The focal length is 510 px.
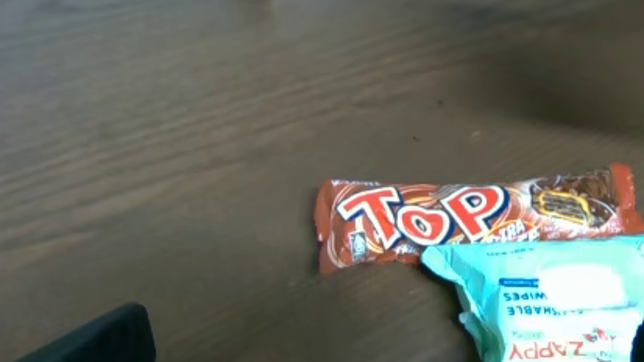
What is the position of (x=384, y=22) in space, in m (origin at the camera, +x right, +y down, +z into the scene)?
(0.049, -0.125, 0.391)

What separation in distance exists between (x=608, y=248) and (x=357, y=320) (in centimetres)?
11.9

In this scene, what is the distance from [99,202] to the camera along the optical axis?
29.9cm

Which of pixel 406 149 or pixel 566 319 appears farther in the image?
pixel 406 149

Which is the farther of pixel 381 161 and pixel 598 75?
pixel 598 75

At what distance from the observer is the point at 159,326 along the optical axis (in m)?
0.249

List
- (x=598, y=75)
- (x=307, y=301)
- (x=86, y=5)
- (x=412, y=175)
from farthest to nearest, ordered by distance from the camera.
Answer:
(x=86, y=5)
(x=598, y=75)
(x=412, y=175)
(x=307, y=301)

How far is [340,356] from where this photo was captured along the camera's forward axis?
231 mm

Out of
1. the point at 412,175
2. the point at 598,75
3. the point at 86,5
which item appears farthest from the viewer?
the point at 86,5

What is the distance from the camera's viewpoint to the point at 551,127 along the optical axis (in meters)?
0.307

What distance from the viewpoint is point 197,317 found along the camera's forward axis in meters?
0.250

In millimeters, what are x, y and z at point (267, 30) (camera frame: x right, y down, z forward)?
(-41, -116, 394)

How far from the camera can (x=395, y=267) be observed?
0.256 metres

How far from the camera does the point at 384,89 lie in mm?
341

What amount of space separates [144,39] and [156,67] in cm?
3.9

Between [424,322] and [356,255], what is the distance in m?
0.047

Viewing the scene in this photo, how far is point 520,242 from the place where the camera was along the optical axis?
219 mm

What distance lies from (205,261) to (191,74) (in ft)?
0.505

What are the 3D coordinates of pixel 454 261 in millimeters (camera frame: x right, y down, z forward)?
(59, 36, 221)

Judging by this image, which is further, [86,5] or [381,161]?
[86,5]

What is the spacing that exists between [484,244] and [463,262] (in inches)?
0.54

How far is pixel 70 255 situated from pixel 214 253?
73mm

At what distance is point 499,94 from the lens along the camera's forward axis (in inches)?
12.97
